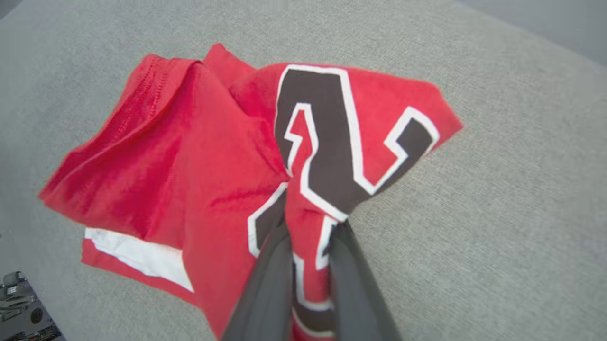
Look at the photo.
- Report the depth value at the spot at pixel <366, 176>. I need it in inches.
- 2.6 inches
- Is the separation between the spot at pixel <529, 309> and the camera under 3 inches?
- nope
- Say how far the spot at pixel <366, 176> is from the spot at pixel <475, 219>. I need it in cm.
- 13.8 centimeters
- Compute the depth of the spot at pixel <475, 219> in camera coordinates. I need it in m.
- 0.157 meters
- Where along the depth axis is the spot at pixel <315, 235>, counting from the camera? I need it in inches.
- 2.7 inches
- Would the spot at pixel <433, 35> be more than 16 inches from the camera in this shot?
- nope
